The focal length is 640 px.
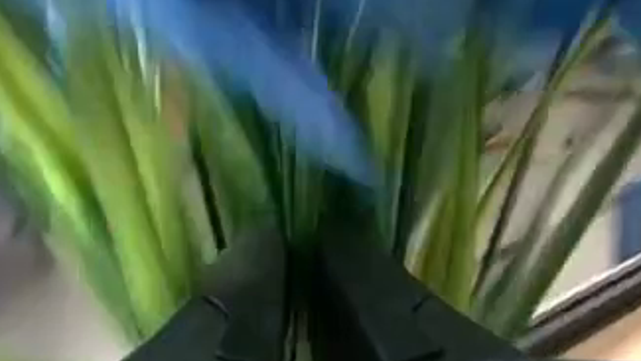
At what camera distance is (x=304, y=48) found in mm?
109

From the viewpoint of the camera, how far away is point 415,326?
2.79 inches

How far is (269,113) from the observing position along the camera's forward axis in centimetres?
10.9

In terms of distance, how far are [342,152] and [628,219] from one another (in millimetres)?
601

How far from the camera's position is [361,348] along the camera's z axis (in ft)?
0.23

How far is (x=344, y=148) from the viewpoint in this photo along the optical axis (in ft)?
0.37

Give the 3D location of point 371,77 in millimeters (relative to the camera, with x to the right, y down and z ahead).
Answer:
(9, -18, 112)

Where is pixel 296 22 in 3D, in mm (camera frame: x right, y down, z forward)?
(-4, -27, 108)

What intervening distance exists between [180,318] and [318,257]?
0.03m

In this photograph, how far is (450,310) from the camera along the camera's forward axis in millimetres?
74

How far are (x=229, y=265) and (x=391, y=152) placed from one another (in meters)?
0.04

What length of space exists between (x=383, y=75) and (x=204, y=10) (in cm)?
3.3

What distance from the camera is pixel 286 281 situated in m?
0.08

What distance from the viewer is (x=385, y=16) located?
109 millimetres

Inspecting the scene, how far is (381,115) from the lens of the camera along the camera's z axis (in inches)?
4.47

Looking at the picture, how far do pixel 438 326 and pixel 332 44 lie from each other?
2.20 inches

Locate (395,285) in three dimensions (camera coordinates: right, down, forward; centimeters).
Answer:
(0.9, 1.3, 8.0)

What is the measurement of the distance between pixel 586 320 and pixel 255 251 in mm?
432
